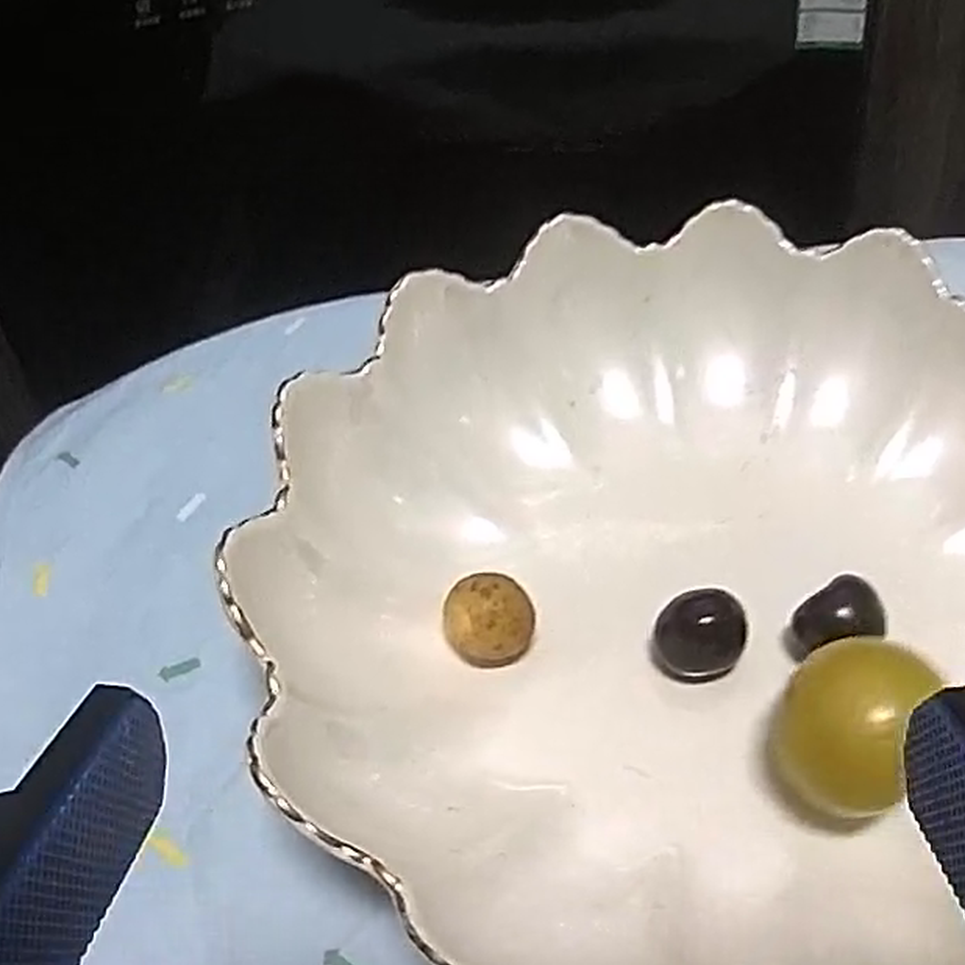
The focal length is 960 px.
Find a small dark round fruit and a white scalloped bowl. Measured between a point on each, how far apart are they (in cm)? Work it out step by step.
Small dark round fruit: at (697, 637), depth ≈ 26.8 cm
White scalloped bowl: at (619, 427), depth ≈ 34.3 cm
Difference across the image ≈ 6.3 cm
Depth difference = 34.3 − 26.8 = 7.5 cm
Distance = √(difference across the image² + depth difference²) = √(6.3² + 7.5²) = 9.8 cm
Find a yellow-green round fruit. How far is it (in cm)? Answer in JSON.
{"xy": [836, 736], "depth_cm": 21.7}
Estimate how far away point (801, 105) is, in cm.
54.7
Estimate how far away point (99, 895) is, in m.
0.09
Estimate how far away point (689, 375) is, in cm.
35.0
